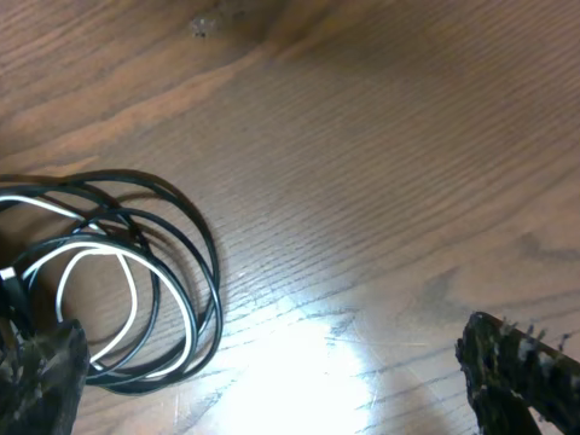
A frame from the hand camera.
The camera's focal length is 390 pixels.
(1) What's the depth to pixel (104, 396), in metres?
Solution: 0.286 m
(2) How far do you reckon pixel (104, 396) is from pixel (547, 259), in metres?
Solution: 0.337 m
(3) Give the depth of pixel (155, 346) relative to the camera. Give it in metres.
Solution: 0.282 m
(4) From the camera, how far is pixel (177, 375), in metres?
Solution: 0.283 m
